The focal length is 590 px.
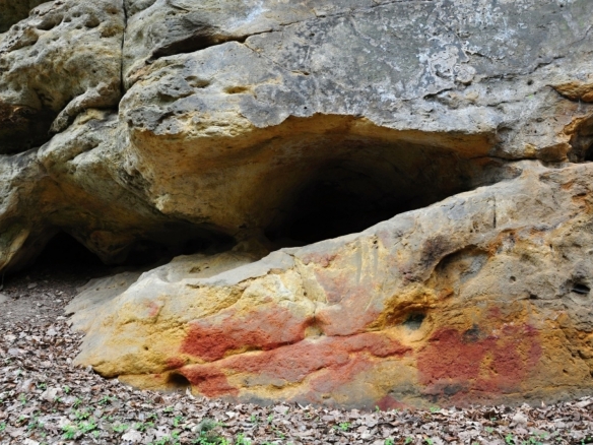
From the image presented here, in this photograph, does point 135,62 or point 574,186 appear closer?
point 574,186

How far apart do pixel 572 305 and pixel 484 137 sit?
1862 millimetres

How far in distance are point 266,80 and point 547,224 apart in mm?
3198

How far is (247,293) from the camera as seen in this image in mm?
5984

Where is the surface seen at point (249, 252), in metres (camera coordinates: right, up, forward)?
(-0.60, -0.38, 7.49)

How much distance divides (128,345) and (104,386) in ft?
1.60

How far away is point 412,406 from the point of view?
541 centimetres

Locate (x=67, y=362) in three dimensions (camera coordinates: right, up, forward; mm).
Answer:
(-2490, -1518, 6386)

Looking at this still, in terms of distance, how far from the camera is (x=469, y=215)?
18.8 feet

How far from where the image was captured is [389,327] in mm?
5642

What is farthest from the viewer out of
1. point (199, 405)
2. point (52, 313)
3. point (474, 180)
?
point (52, 313)

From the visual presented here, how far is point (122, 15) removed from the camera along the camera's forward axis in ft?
25.2

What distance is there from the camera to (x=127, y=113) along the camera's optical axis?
6466 mm

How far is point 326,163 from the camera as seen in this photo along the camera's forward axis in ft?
24.6

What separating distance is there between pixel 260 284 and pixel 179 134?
181 centimetres

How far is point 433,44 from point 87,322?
17.5 ft

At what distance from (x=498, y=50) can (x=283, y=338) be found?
3.75 m

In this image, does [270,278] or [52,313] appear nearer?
[270,278]

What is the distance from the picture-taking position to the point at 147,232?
8754mm

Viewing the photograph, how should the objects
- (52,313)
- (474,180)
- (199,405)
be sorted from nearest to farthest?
(199,405) < (474,180) < (52,313)

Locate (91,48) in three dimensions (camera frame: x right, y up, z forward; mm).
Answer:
(-2630, 2238, 7550)

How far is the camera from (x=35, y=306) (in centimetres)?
841

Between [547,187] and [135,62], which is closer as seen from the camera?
[547,187]
